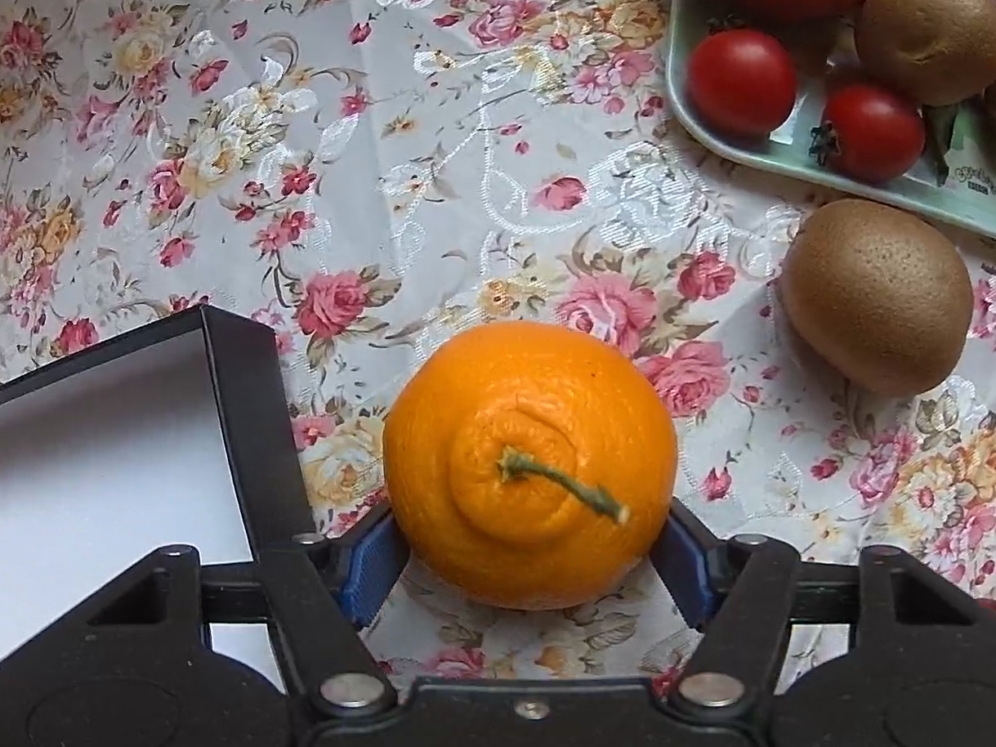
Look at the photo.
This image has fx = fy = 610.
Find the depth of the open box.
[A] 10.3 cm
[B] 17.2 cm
B
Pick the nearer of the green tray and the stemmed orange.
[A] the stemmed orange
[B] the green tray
A
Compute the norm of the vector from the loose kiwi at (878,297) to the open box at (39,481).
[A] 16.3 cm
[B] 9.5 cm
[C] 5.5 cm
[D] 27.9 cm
D
